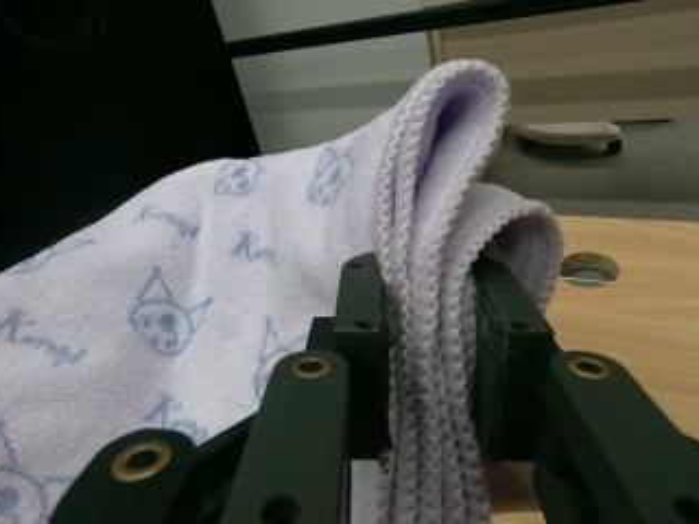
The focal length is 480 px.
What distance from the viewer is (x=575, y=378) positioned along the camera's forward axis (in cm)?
6.6

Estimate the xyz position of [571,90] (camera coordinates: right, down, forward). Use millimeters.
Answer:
(601, -465, 1245)

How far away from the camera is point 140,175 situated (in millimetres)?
1408

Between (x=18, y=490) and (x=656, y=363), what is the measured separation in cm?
33.9

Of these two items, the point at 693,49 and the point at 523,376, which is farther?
the point at 693,49

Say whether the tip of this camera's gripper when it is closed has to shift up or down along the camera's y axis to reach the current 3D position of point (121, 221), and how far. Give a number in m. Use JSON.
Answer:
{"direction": "up", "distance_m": 0.020}

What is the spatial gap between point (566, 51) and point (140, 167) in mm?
1214

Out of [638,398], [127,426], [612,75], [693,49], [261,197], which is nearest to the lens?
[638,398]

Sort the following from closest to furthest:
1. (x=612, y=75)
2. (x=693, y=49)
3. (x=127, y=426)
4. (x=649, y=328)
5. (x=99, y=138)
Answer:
(x=127, y=426) < (x=649, y=328) < (x=693, y=49) < (x=612, y=75) < (x=99, y=138)

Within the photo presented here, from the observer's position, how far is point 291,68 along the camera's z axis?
1.532 metres

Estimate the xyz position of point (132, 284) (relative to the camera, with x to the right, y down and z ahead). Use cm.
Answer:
(-6.2, 0.7, 14.1)

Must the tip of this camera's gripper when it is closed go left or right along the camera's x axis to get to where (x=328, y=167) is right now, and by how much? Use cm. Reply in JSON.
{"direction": "left", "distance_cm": 2.2}

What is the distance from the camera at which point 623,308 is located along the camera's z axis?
34.7 centimetres

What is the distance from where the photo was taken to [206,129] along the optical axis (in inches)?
59.12

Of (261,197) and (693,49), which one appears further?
(693,49)

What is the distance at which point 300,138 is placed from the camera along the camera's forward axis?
5.496 feet

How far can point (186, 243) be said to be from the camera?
6.34 inches

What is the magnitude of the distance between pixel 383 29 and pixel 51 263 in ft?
3.572

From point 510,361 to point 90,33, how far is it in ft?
4.946

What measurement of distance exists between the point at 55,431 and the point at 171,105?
1527 millimetres

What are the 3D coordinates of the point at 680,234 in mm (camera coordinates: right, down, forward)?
(292, -24, 399)

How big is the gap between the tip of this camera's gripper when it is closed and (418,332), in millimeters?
24

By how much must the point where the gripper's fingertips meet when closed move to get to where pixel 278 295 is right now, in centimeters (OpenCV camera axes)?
(-3.6, 0.3, 2.8)

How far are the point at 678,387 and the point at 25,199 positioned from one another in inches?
53.38

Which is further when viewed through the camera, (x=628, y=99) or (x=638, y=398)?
(x=628, y=99)

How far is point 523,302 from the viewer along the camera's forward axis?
0.270 ft

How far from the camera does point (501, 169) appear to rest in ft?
5.953
